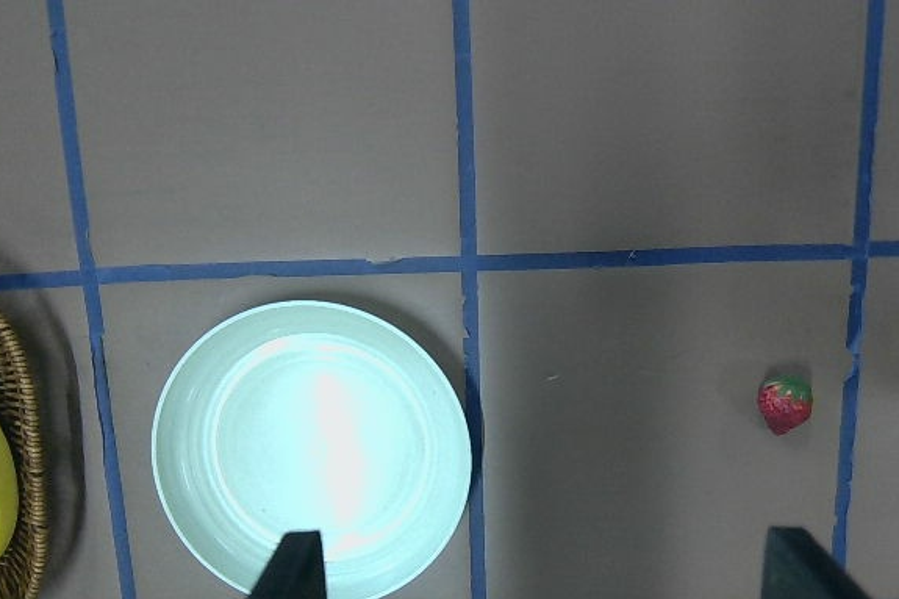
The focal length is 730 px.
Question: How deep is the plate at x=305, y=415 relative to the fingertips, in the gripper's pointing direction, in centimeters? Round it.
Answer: Still 30 centimeters.

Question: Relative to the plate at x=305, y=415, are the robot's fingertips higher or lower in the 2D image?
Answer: The robot's fingertips are lower in the 2D image.

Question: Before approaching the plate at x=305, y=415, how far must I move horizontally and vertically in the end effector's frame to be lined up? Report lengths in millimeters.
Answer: It's 134 millimeters to the left and 51 millimeters down in the gripper's frame.

